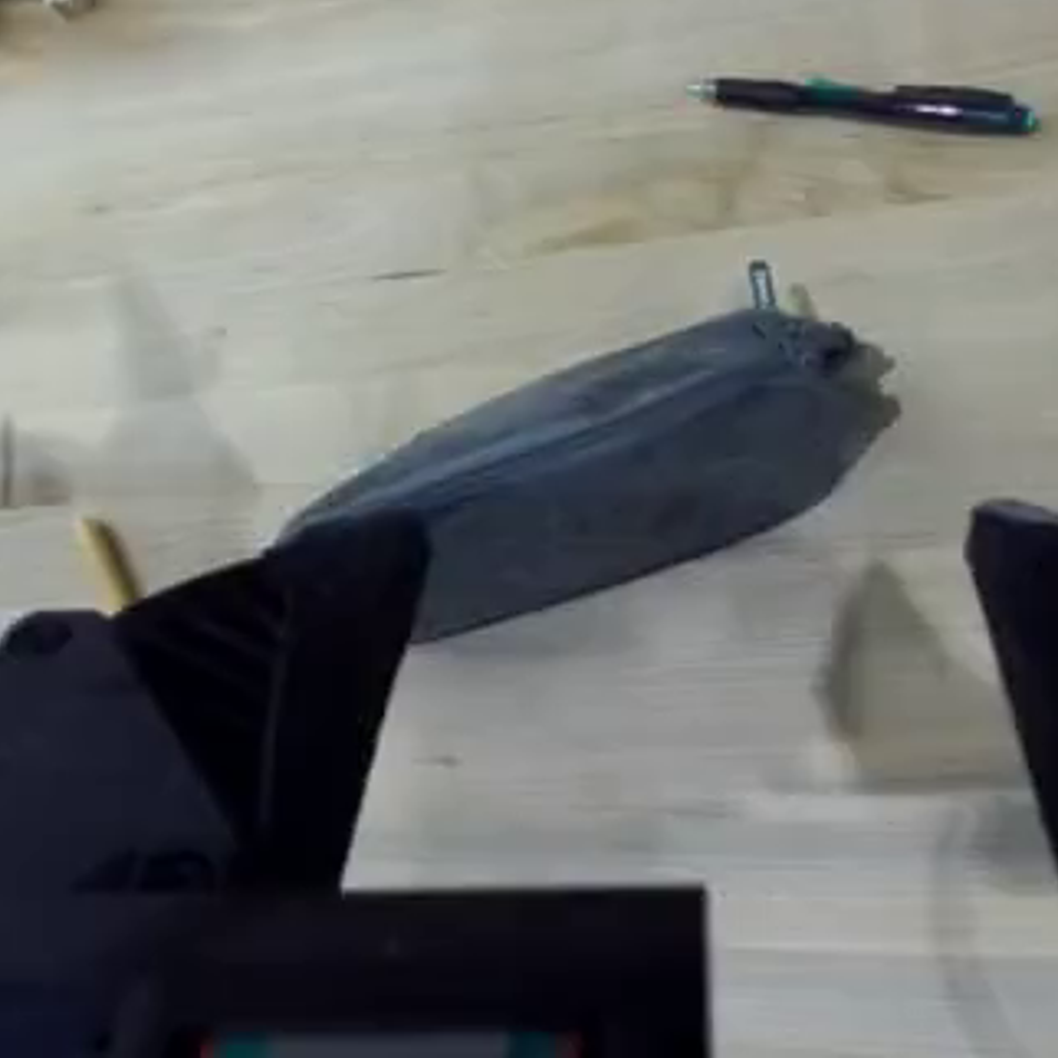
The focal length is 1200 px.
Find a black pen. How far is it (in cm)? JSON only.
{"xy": [970, 110], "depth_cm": 46.8}
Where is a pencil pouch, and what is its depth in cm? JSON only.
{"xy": [648, 455], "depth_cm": 39.7}
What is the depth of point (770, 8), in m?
0.51
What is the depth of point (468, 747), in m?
0.49
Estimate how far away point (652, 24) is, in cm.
52.2
